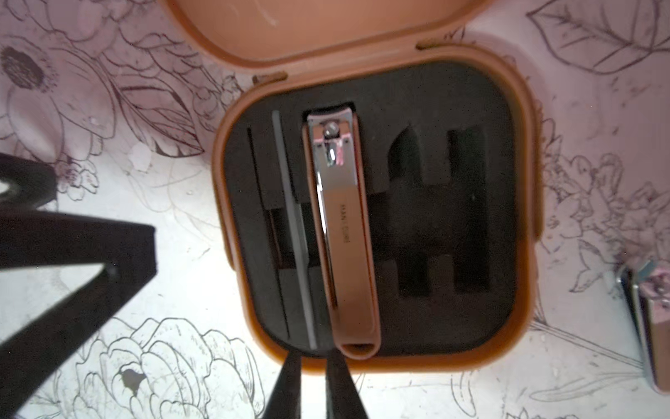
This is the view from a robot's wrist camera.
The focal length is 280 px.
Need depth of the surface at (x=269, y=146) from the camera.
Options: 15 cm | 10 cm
10 cm
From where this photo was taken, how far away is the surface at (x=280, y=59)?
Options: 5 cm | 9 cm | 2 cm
9 cm
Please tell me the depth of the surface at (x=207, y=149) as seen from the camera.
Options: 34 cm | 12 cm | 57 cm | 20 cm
12 cm
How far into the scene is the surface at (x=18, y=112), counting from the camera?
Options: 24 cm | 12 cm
12 cm
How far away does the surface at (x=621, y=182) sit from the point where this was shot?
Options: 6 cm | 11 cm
11 cm
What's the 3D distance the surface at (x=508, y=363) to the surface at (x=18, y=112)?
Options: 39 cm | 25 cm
25 cm
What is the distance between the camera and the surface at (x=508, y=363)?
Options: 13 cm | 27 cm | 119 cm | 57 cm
13 cm
